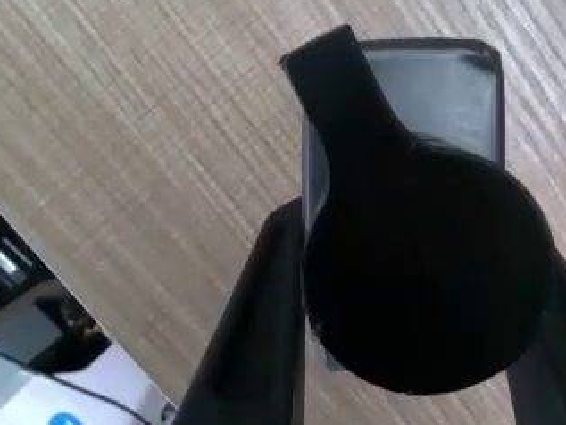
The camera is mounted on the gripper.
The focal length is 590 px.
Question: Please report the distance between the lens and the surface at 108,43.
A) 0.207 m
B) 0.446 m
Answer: A) 0.207 m

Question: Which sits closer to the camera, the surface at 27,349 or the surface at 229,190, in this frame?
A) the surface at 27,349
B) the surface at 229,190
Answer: B) the surface at 229,190

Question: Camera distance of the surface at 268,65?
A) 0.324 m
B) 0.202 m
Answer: B) 0.202 m

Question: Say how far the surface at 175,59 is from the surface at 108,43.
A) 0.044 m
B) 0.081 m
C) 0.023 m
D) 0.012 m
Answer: C) 0.023 m

